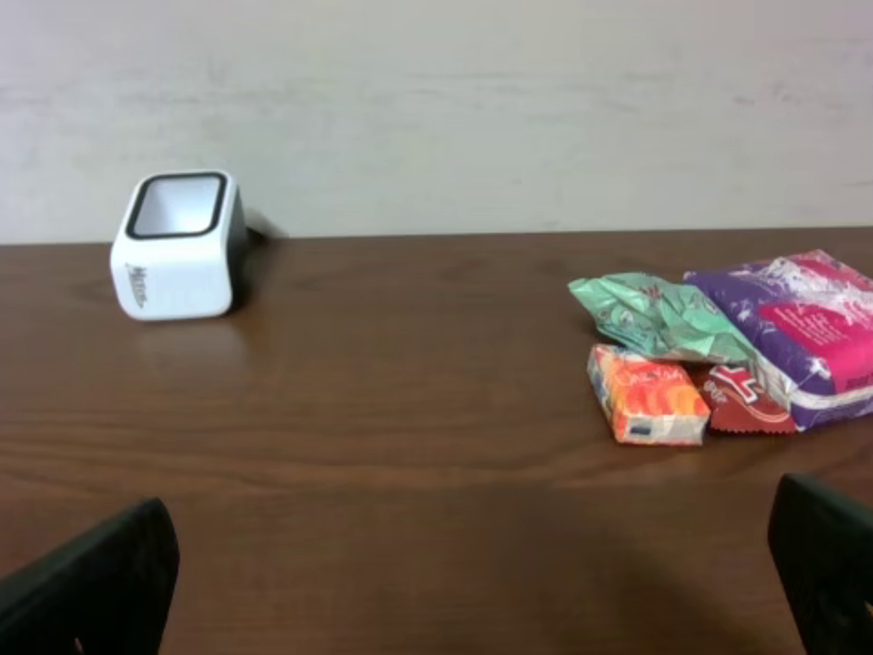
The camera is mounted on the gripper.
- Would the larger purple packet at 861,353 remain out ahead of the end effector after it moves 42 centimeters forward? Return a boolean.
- False
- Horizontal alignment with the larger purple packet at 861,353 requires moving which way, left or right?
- Pretty sure it's right.
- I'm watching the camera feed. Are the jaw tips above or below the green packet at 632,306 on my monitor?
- The jaw tips appear below the green packet at 632,306 in the photo.
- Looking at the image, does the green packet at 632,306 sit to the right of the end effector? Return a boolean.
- True
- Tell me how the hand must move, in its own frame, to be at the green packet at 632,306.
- The hand-frame displacement from the fingertips to the green packet at 632,306 is 11.3 centimeters to the right, 8.0 centimeters down and 29.0 centimeters forward.
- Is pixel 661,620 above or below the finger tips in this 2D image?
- In the 2D image, pixel 661,620 is below the finger tips.
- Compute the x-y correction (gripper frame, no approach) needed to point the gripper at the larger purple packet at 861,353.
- Move 22.7 centimeters to the right and 8.2 centimeters down.
